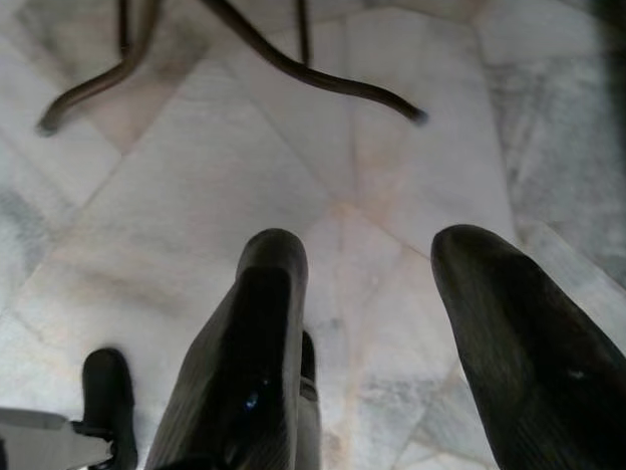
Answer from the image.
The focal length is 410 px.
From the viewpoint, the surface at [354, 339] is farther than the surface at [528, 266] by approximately 56.6 centimetres.
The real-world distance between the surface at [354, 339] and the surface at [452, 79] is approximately 49.1 centimetres.
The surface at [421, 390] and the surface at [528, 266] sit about 62.4 centimetres from each other.
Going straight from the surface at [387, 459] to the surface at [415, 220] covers 37.9 centimetres.
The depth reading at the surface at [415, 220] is 66.6 centimetres.
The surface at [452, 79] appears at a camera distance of 72.3 centimetres.
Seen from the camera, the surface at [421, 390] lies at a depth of 63.8 centimetres.
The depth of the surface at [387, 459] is 62.6 centimetres.
